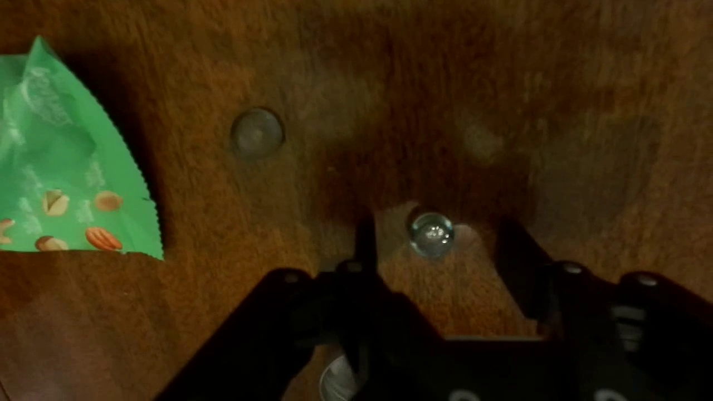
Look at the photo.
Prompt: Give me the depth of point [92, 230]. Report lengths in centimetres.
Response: I'd say 16.1 cm.

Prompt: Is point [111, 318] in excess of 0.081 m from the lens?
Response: yes

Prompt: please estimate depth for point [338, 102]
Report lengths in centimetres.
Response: Depth: 15.0 cm.

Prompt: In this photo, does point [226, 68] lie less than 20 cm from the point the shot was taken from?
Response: yes

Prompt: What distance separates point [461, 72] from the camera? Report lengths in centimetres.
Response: It's about 14.5 cm away.

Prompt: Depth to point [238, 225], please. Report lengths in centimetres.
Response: It's about 16.9 cm away.

